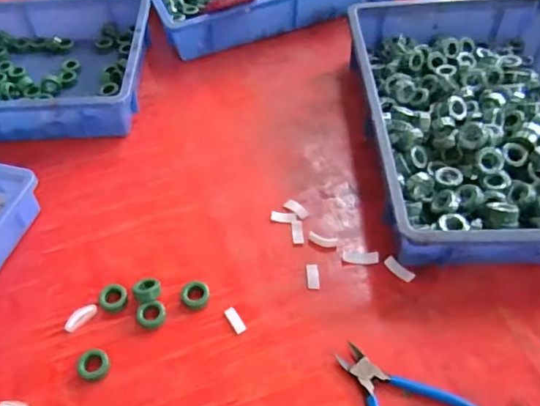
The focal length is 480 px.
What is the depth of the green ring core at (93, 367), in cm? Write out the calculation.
Edge pixels: (76, 365), (110, 365)
True size ≈ 3.5 cm
Size in the image = 110 - 76 = 34 px
Depth = focal length × true size / size in the image = 480 × 3.5 / 34 = 49.4 cm
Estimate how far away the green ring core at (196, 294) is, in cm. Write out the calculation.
Edge pixels: (195, 281), (195, 311)
True size ≈ 3.3 cm
Size in the image = 311 - 281 = 30 px
Depth = focal length × true size / size in the image = 480 × 3.3 / 30 = 52.8 cm
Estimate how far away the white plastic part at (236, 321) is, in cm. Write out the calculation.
Edge pixels: (227, 308), (242, 333)
True size ≈ 3.1 cm
Size in the image = √((242 - 227)² + (333 - 308)²) = 29 px
Depth = focal length × true size / size in the image = 480 × 3.1 / 29 = 51.3 cm
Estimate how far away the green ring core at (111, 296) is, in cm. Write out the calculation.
Edge pixels: (98, 298), (128, 298)
True size ≈ 3.3 cm
Size in the image = 128 - 98 = 30 px
Depth = focal length × true size / size in the image = 480 × 3.3 / 30 = 52.8 cm
